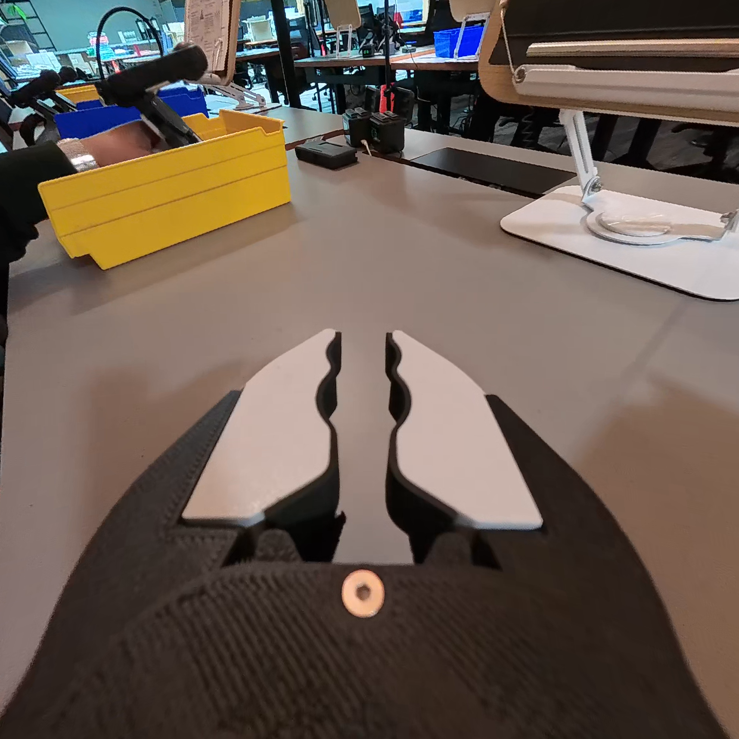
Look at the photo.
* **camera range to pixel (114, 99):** 39 centimeters
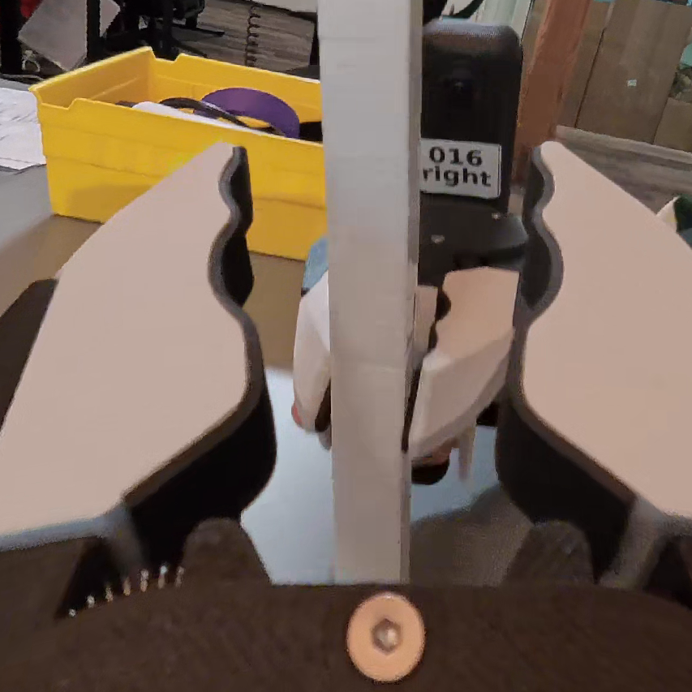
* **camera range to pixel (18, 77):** 318 centimeters
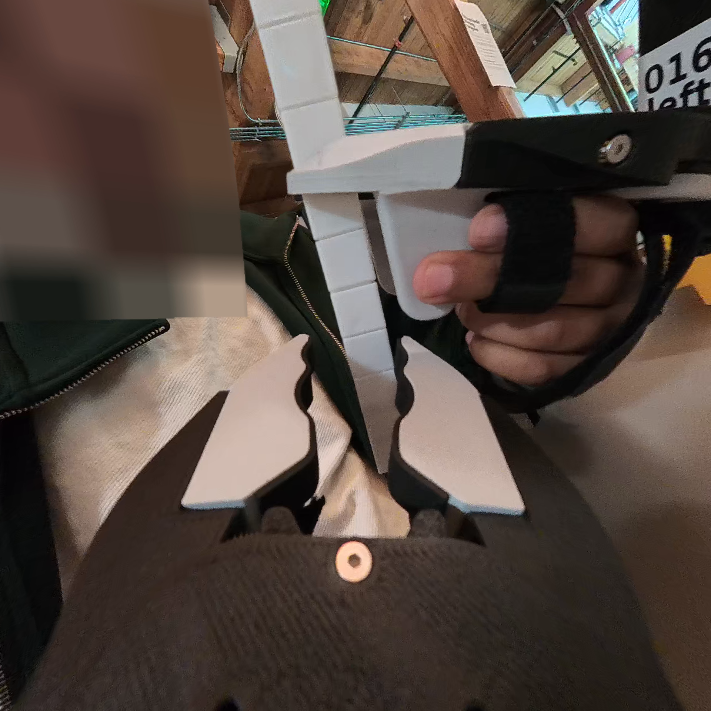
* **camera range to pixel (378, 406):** 14 centimeters
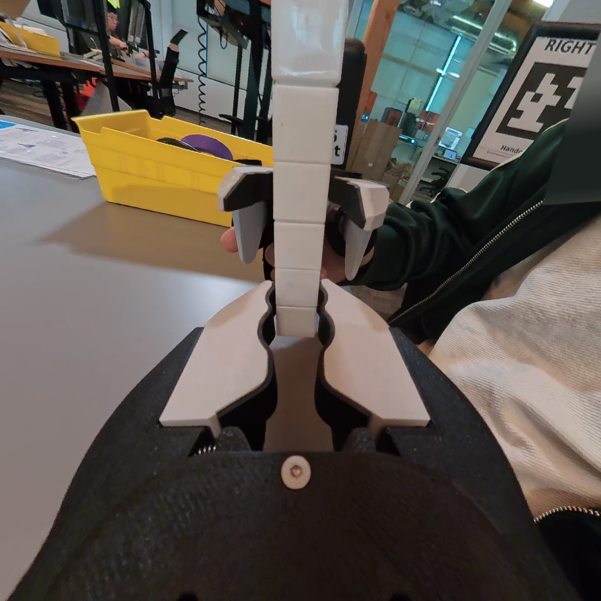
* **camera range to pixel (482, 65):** 362 centimeters
